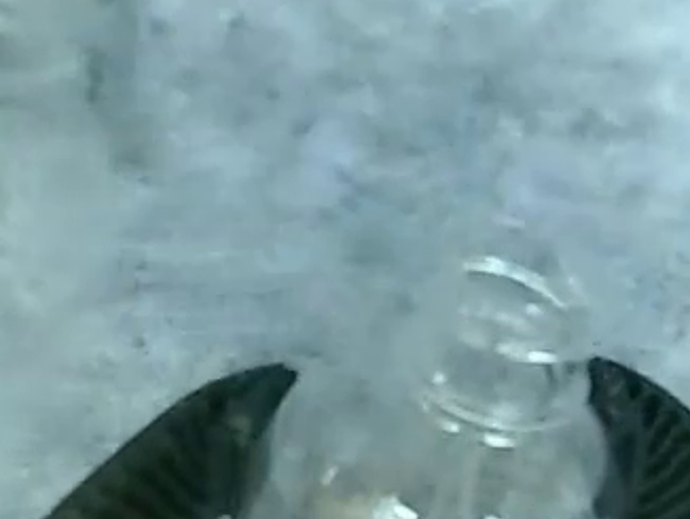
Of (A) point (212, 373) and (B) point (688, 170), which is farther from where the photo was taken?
(A) point (212, 373)

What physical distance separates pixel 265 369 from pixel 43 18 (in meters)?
0.049

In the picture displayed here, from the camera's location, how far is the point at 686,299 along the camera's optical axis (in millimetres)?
110

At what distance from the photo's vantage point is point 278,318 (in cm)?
11.9

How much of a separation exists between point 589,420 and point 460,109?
4.1 centimetres

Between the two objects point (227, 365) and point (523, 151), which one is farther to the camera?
point (227, 365)

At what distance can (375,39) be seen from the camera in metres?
0.099

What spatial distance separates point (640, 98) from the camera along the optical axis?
0.098 meters

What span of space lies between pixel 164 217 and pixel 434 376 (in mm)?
38

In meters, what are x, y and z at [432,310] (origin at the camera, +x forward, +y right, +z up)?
(0.115, 0.011, -0.006)

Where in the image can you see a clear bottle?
[496,361]

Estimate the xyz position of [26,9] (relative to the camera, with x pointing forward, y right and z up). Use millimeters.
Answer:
(103, -34, 27)

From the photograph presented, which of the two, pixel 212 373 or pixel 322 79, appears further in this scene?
pixel 212 373

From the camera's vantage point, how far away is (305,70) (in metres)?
0.102

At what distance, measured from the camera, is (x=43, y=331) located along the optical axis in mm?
125

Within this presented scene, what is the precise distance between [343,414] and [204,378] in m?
0.019

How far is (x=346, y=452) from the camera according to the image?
122 millimetres

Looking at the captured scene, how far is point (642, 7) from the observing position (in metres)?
0.094
